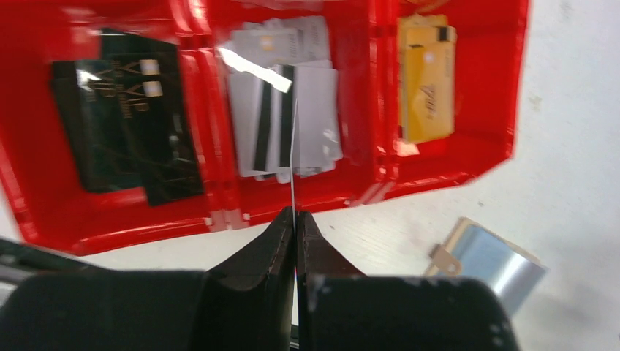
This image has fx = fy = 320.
Please identify which of the surface at 227,240 and the surface at 229,45 is nearest the camera.
the surface at 229,45
What is the depth value of the surface at 433,180?
29.6cm
depth of the surface at 128,153
24.3cm
Compared with the surface at 210,137, is the surface at 580,276 farther from the camera?
yes
Using depth, how far is the surface at 580,276 from the surface at 227,240?
51.0cm
The surface at 450,289 — depth?
3.2cm
Find the real distance, not the image one, between the surface at 450,289 and the surface at 128,153.
26.3cm
Can you estimate how far the surface at 229,45 is from the surface at 210,137?
9.3cm
